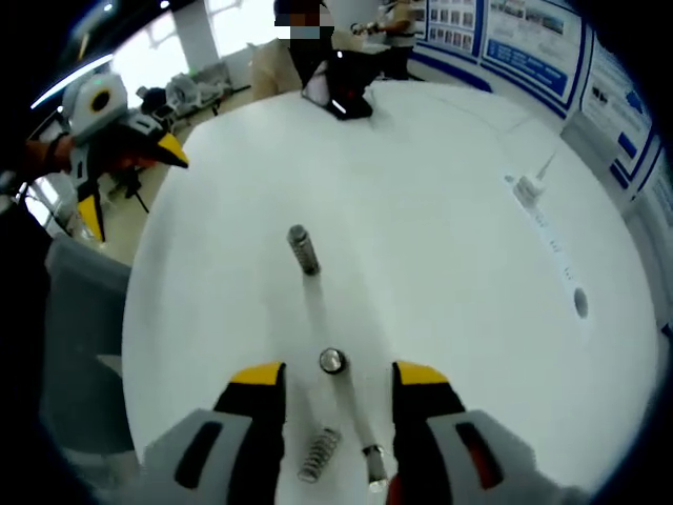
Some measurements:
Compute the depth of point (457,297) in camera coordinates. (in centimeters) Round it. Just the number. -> 17
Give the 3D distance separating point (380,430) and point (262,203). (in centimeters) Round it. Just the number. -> 26
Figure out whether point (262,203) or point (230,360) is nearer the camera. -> point (230,360)
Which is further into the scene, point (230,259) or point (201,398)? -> point (230,259)
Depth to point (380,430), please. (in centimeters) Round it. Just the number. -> 13
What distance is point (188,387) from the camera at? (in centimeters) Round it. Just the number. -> 15
